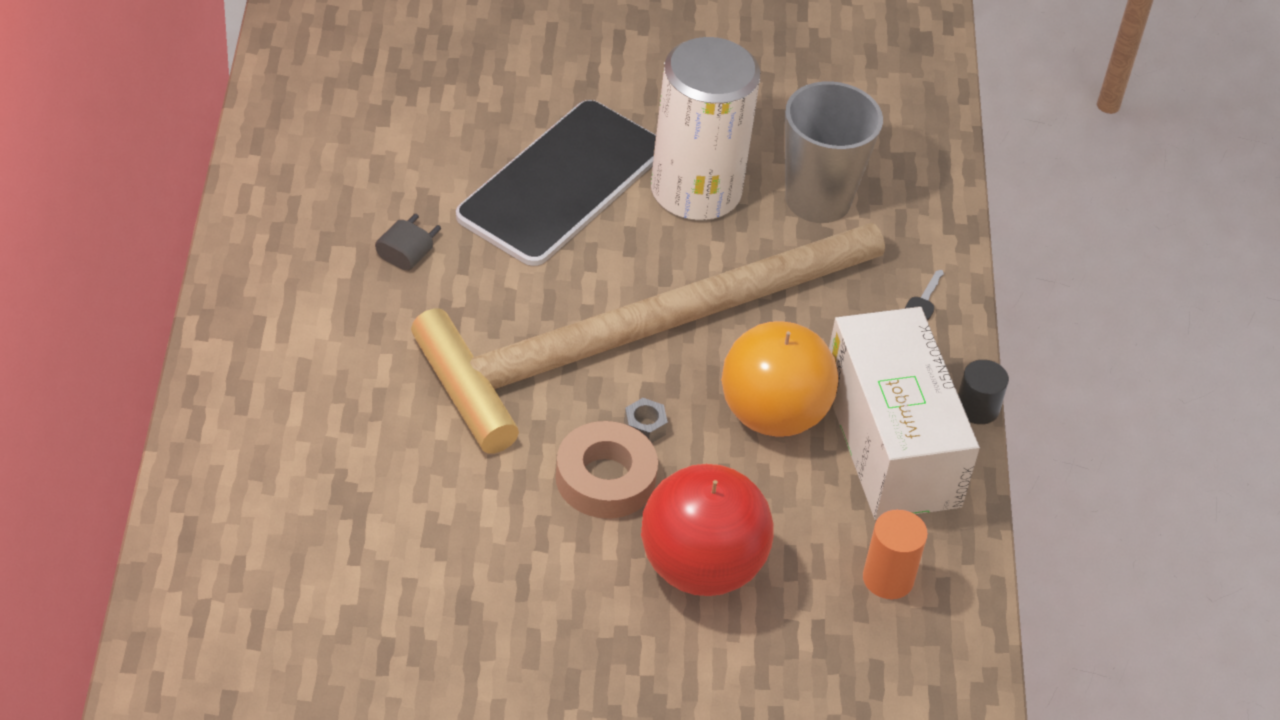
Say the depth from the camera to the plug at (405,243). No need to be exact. roughly 1.6 metres
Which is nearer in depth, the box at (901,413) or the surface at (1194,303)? the box at (901,413)
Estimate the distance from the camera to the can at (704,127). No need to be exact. roughly 1.6 metres
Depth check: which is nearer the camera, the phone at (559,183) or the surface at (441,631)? the surface at (441,631)
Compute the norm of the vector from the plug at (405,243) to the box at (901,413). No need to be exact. roughly 0.4 metres
